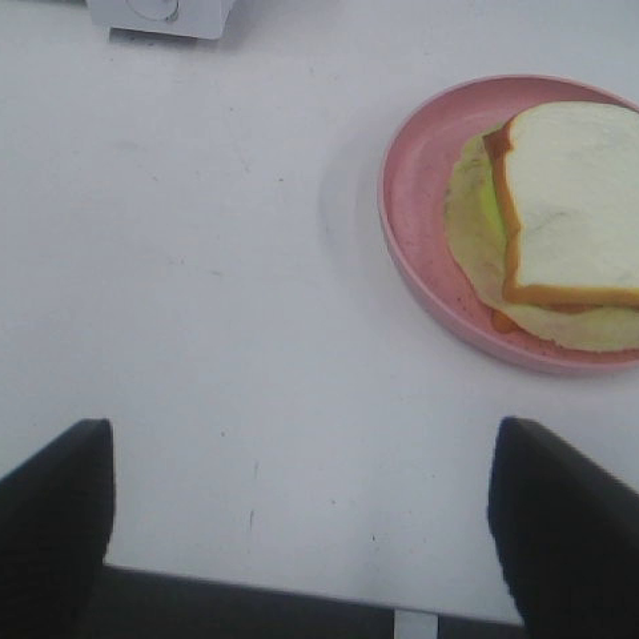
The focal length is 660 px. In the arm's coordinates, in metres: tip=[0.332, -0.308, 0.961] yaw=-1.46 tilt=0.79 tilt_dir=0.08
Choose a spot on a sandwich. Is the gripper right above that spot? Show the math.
Sandwich: pixel (575, 240)
Where the gripper would land: (278, 549)
Gap right in the picture ≈ 0.156 m
Gap up in the picture ≈ 0.153 m
Picture right, in the arm's axes = (cos(yaw), sin(yaw)) = (cos(-1.46), sin(-1.46)) = (0.111, -0.994)
Picture up, in the arm's axes = (-sin(yaw), cos(yaw)) = (0.994, 0.111)
Move = gap right × picture right + gap up × picture up = 0.156 × (0.111, -0.994) + 0.153 × (0.994, 0.111) = (0.169, -0.138) m
Goal = tip + move = (0.332, -0.308) + (0.169, -0.138) = (0.501, -0.446) m
Length of the move = √(0.169² + (-0.138)²) = 0.218 m
Lined up (within 0.02 m)? 0.218 ≥ 0.02, so no
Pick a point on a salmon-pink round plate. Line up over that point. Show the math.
Salmon-pink round plate: pixel (421, 156)
Where the gripper would land: (278, 549)
Gap right in the picture ≈ 0.090 m
Gap up in the picture ≈ 0.240 m
Picture right, in the arm's axes = (cos(yaw), sin(yaw)) = (cos(-1.46), sin(-1.46)) = (0.111, -0.994)
Picture up, in the arm's axes = (-sin(yaw), cos(yaw)) = (0.994, 0.111)
Move = gap right × picture right + gap up × picture up = 0.090 × (0.111, -0.994) + 0.240 × (0.994, 0.111) = (0.249, -0.063) m
Goal = tip + move = (0.332, -0.308) + (0.249, -0.063) = (0.581, -0.371) m
Length of the move = √(0.249² + (-0.063)²) = 0.257 m
Lined up before the move (within 0.02 m)? 0.257 ≥ 0.02, so no
